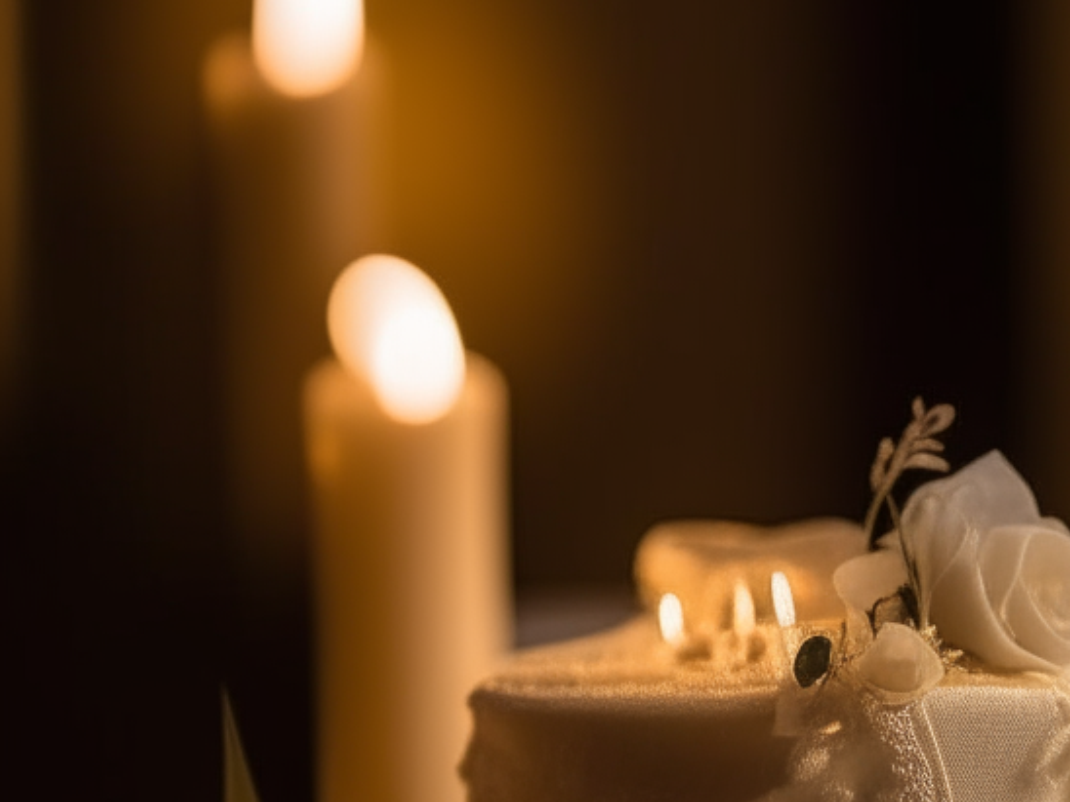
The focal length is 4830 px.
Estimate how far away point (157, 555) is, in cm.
109.7
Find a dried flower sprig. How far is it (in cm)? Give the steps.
Pixel: (881, 506)
Endpoints: (819, 683), (936, 404)
Size in the image = √((936 − 819)² + (683 − 404)²) = 303 px
Actual size ≈ 6.0 cm
Distance from the camera = focal length × actual size / size in the image = 4830 × 6.0 / 303 = 95.6 cm
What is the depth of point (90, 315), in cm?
108.2
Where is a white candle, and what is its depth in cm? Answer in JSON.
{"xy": [405, 580], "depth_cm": 101.5}
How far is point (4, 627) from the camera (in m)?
1.067
